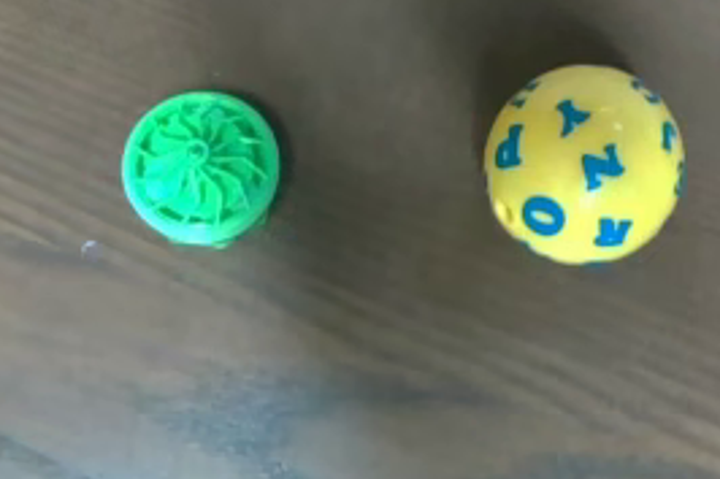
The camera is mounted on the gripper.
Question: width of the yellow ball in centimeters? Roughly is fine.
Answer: 6 cm.

